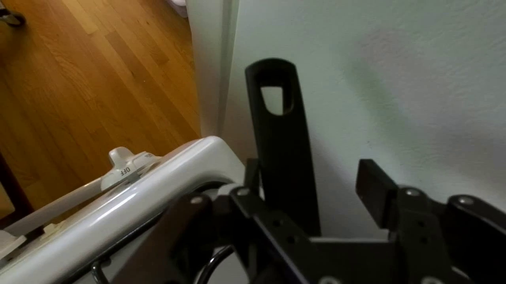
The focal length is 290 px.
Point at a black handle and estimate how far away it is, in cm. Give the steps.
Position in the image: (282, 136)
Edge pixels: (258, 152), (309, 144)
Size in pixels = sqrt((309 - 258)^2 + (152 - 144)^2) = 52 px
Actual size ≈ 3.0 cm
Depth = focal length * actual size / size in pixels = 290 * 3.0 / 52 = 16.7 cm
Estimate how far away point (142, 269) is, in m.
0.08
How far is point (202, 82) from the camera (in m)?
0.51
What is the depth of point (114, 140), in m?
1.20
